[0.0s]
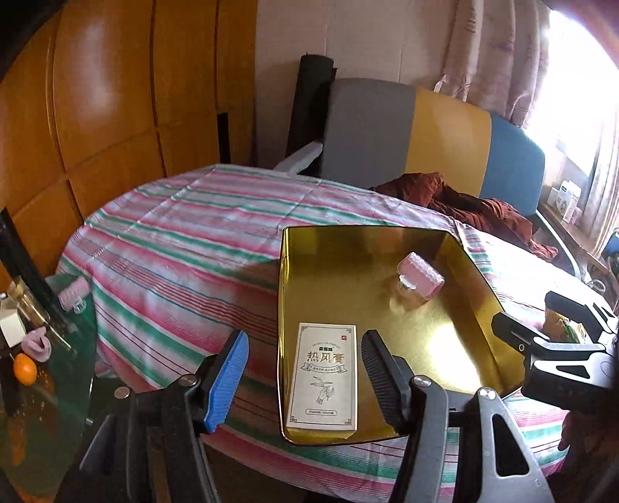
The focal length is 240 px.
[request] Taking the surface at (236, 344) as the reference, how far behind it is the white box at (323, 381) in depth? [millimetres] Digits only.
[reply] 68
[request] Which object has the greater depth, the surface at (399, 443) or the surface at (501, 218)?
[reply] surface at (501, 218)
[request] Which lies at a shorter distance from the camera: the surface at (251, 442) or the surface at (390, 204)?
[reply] surface at (251, 442)
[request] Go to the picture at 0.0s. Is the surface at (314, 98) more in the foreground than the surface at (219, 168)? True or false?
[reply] false
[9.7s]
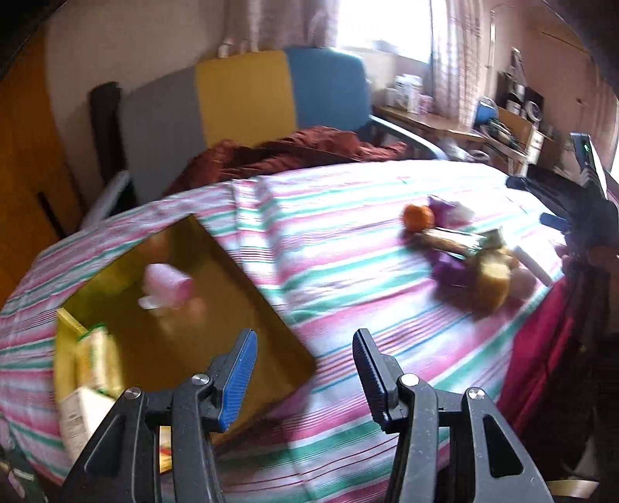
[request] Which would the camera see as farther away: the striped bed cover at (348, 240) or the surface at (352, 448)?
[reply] striped bed cover at (348, 240)
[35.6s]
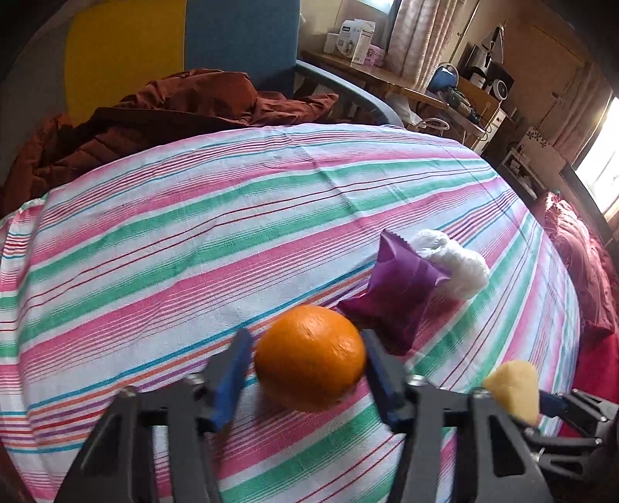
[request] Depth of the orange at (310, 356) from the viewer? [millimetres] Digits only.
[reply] 88
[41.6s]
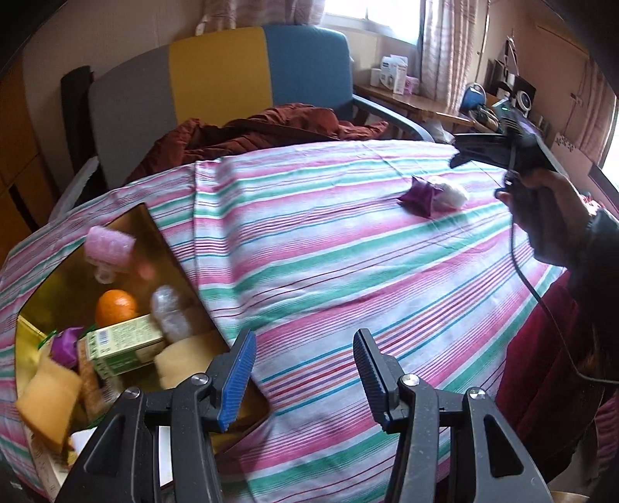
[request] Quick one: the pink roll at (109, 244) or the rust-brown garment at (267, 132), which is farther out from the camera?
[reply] rust-brown garment
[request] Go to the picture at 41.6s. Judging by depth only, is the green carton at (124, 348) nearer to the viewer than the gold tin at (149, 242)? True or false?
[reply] true
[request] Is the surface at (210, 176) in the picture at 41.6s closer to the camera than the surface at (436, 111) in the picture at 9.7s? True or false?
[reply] true
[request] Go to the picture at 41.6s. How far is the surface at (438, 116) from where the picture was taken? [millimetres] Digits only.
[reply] 808
